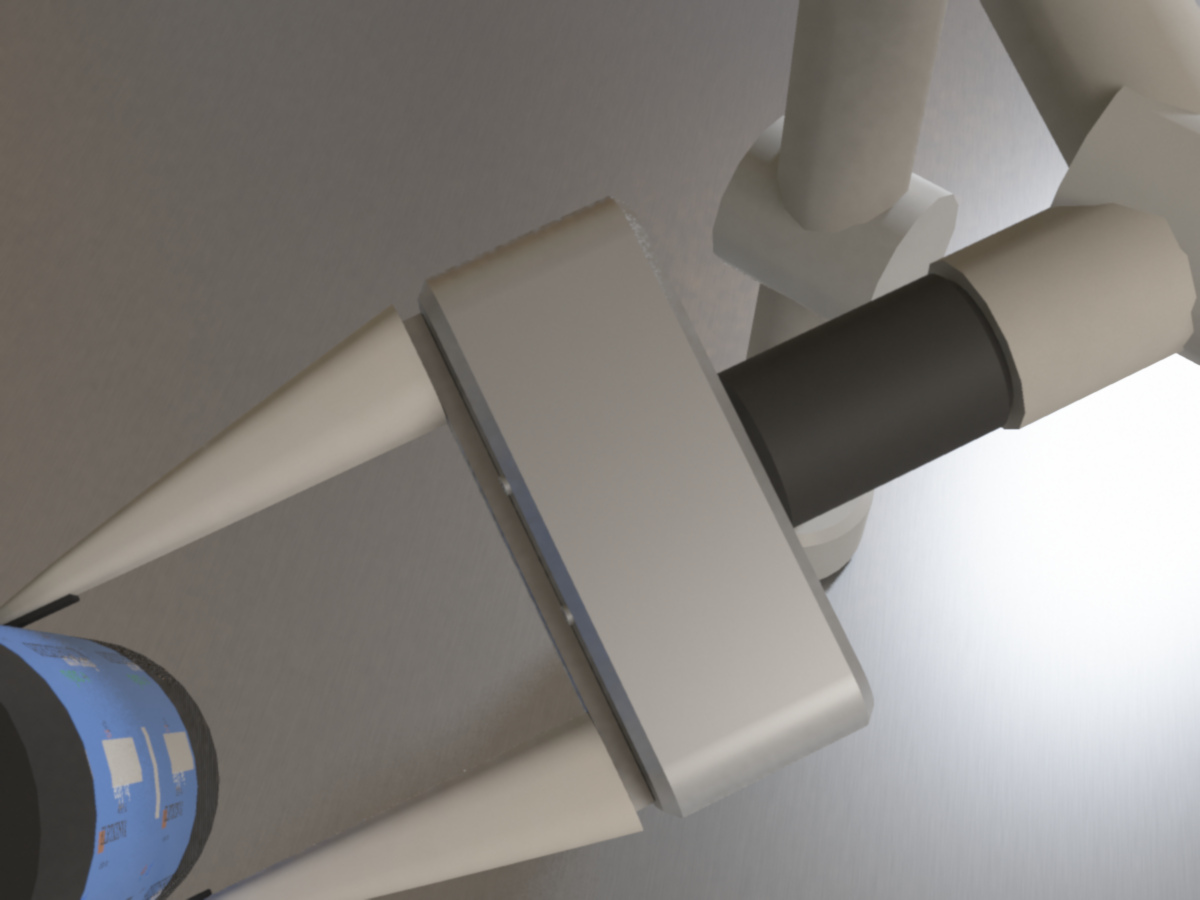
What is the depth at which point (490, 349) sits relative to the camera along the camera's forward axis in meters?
0.425

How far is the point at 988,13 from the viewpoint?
485mm

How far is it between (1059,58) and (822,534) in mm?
321

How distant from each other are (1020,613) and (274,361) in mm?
358

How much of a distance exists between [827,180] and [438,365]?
0.740ft

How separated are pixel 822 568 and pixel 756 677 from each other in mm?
355

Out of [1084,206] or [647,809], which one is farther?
[647,809]

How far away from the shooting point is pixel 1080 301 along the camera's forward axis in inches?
17.16

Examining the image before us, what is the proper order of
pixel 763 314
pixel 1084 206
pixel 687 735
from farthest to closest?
pixel 763 314, pixel 1084 206, pixel 687 735

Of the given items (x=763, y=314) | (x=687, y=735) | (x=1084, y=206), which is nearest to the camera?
(x=687, y=735)

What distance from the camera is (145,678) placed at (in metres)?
0.425

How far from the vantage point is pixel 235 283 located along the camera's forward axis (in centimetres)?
87.4

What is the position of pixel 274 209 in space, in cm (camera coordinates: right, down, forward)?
(-16.5, -12.2, 91.1)

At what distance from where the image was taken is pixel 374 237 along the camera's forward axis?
0.902m

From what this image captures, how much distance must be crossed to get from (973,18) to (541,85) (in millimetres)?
267

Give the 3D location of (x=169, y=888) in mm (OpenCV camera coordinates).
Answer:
(-105, 107, 441)

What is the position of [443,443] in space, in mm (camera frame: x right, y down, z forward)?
(-71, -3, 816)

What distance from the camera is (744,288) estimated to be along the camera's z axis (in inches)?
35.28

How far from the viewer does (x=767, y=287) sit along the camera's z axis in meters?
0.683

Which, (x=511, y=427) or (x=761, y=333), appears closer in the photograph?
(x=511, y=427)

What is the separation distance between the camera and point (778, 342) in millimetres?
692

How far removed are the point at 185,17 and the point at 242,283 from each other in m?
0.219

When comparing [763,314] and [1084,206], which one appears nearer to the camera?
[1084,206]
